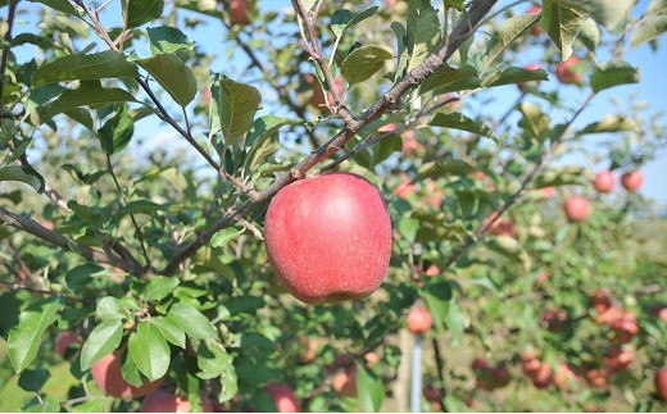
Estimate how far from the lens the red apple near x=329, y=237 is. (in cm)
60.9 centimeters
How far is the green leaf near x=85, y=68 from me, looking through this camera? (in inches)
22.8 inches
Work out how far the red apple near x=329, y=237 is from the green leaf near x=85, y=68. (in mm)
194 millimeters
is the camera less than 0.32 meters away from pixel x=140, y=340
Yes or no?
no
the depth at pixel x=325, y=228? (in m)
0.608 meters
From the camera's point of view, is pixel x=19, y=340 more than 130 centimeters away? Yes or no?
no
